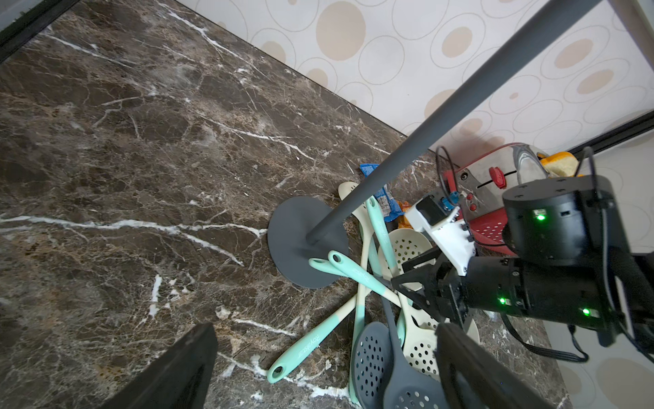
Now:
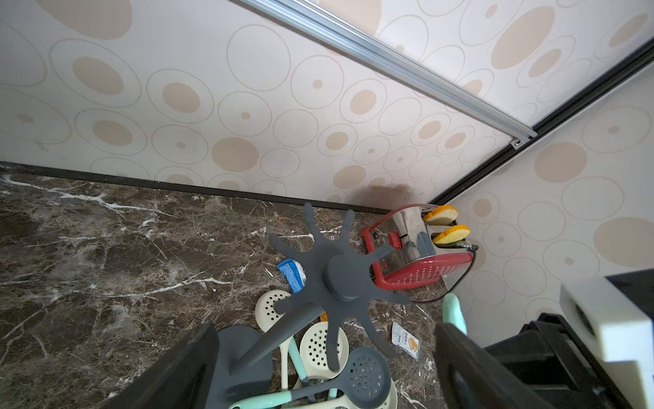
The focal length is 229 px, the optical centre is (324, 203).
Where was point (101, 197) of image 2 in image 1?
[204, 31]
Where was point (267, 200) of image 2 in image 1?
[353, 105]
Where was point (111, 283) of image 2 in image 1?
[204, 106]
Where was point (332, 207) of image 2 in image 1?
hidden
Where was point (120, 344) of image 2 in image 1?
[205, 162]
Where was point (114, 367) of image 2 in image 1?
[198, 179]
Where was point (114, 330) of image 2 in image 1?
[201, 146]
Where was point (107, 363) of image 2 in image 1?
[192, 172]
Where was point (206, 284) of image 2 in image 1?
[291, 150]
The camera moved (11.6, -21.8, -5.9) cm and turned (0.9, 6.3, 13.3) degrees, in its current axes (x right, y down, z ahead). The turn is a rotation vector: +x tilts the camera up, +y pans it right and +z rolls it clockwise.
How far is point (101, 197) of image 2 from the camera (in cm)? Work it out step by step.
Same point in image 1: (204, 31)
Lens distortion: small, but non-square pixels can throw off triangulation
Depth ≈ 45.8 cm
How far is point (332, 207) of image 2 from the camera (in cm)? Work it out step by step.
Same point in image 1: hidden, so can't triangulate
Depth ≈ 77.1 cm
